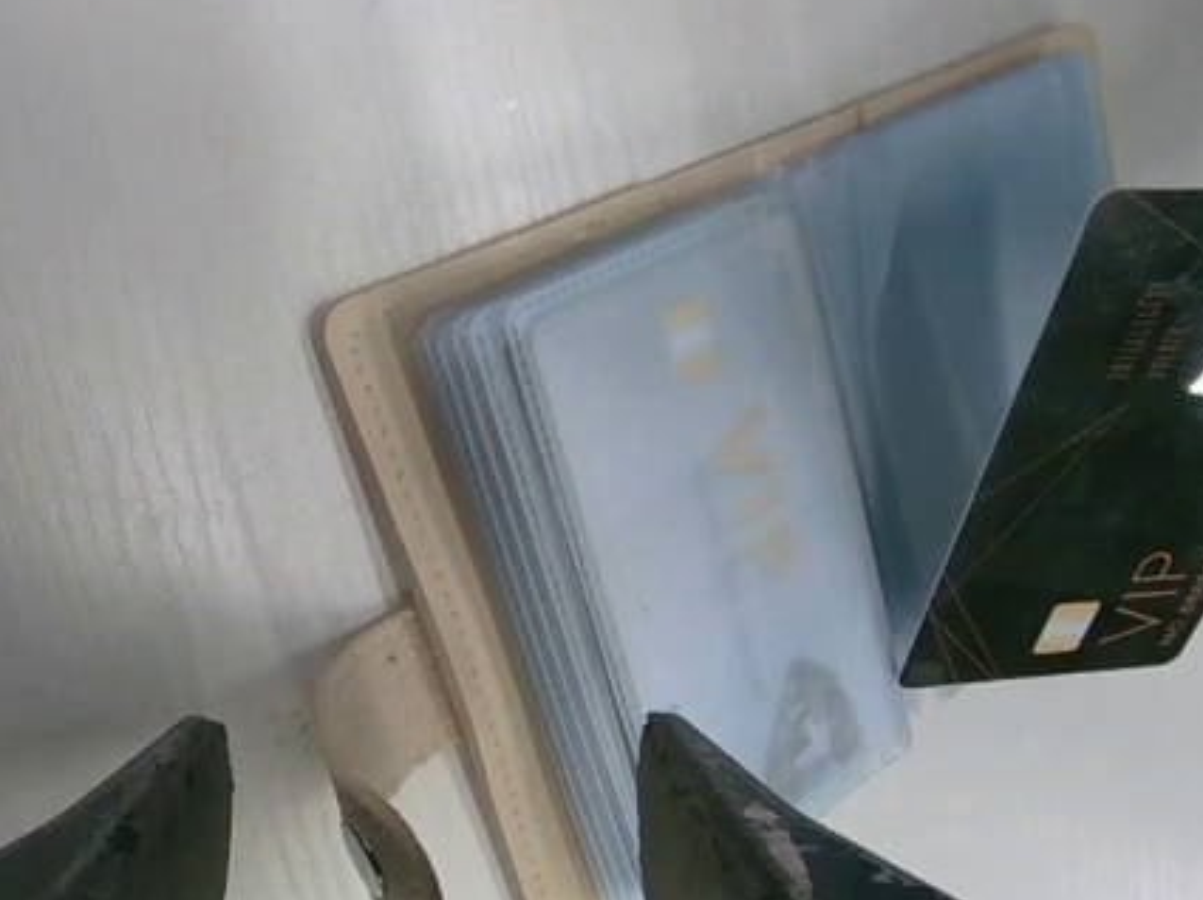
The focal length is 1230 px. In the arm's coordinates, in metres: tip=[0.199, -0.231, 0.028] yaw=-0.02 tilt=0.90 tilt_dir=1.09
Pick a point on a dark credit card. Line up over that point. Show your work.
Dark credit card: at (1173, 397)
Spot straight below the gripper: (360, 716)
Gap right in the picture ≈ 0.105 m
Gap up in the picture ≈ 0.042 m
Picture right, in the arm's axes = (cos(yaw), sin(yaw)) = (cos(-0.02), sin(-0.02)) = (1.000, -0.020)
Picture up, in the arm's axes = (-sin(yaw), cos(yaw)) = (0.020, 1.000)
Move = gap right · picture right + gap up · picture up = 0.105 · (1.000, -0.020) + 0.042 · (0.020, 1.000) = (0.106, 0.040) m
New position = tip + move = (0.199, -0.231) + (0.106, 0.040) = (0.305, -0.191) m
Distance to move = √(0.106² + 0.040²) = 0.113 m
Lined up before moving (within 0.02 m)? 0.113 ≥ 0.02, so no
